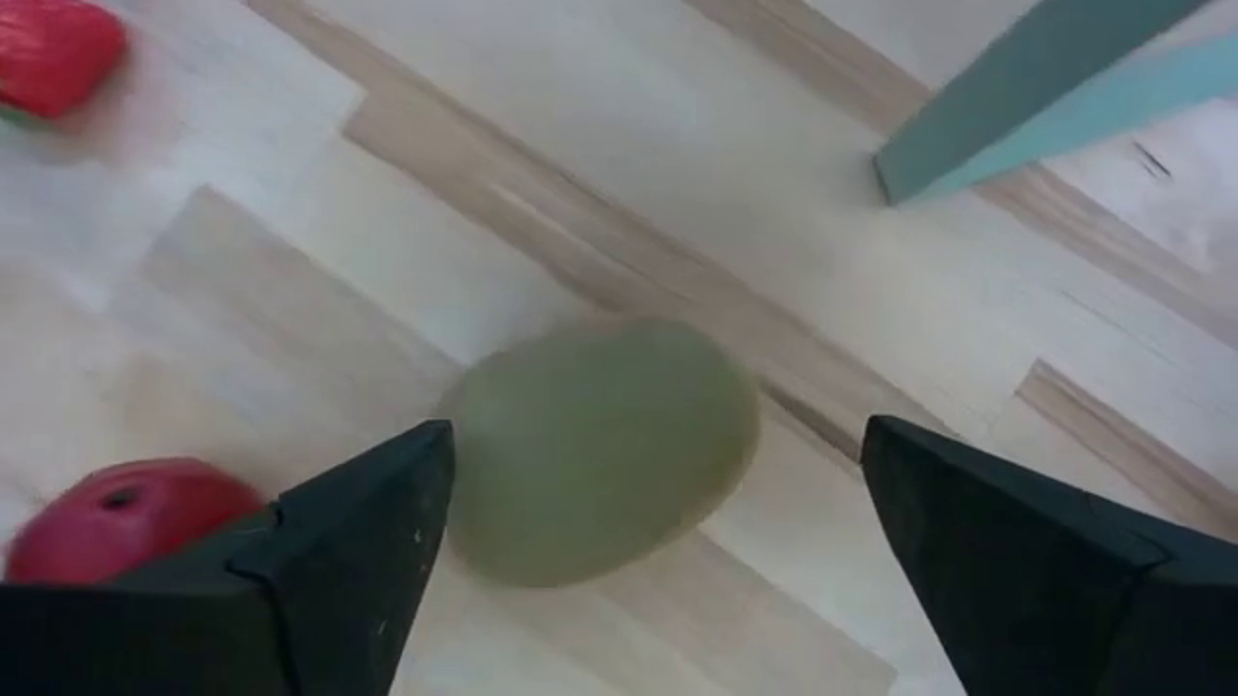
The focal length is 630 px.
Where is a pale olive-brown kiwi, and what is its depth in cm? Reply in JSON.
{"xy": [604, 416], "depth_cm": 12.8}
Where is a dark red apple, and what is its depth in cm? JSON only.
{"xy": [151, 503], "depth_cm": 12.2}
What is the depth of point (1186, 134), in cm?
16.4
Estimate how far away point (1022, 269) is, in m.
0.163
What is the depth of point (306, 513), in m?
0.071
